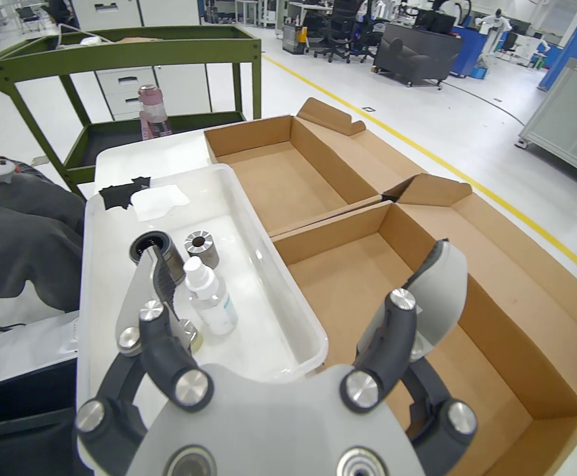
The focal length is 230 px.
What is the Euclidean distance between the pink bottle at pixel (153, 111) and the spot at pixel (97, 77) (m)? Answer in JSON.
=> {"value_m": 1.148}
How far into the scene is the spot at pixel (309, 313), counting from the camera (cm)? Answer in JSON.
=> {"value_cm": 20.9}
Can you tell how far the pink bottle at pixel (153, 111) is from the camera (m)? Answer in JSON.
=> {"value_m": 0.779}
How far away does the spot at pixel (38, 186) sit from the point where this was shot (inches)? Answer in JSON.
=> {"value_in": 21.4}
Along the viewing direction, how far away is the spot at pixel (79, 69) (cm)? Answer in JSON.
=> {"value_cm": 50.9}
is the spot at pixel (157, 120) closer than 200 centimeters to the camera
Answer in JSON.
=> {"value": true}
